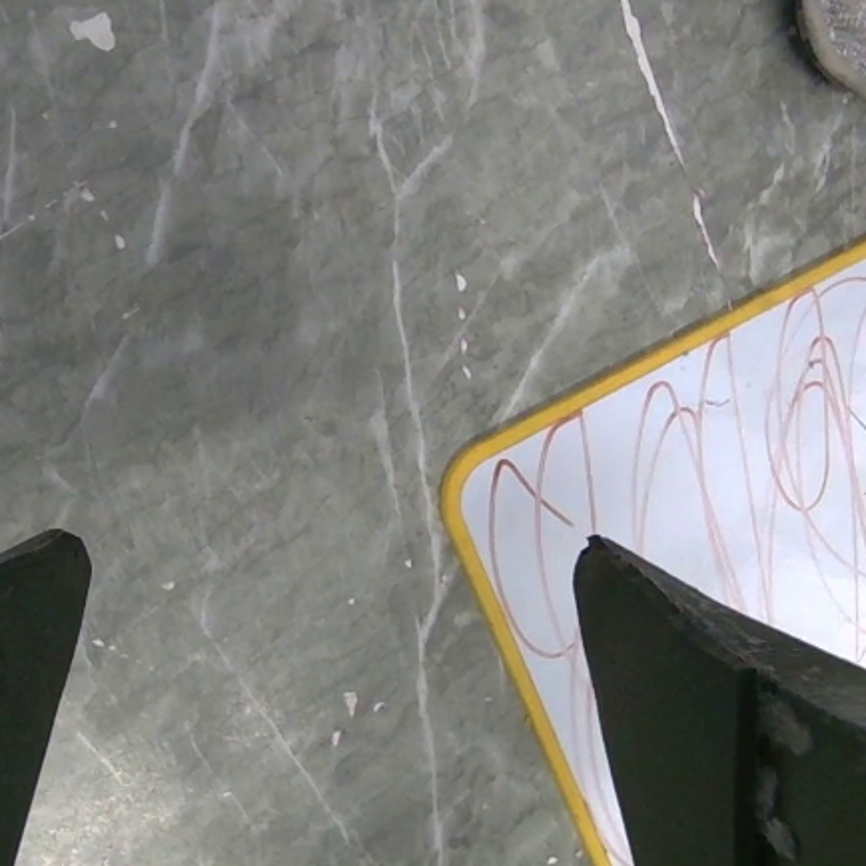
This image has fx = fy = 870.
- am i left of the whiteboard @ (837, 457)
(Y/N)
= Y.
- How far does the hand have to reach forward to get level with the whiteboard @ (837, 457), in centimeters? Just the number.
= 13.4
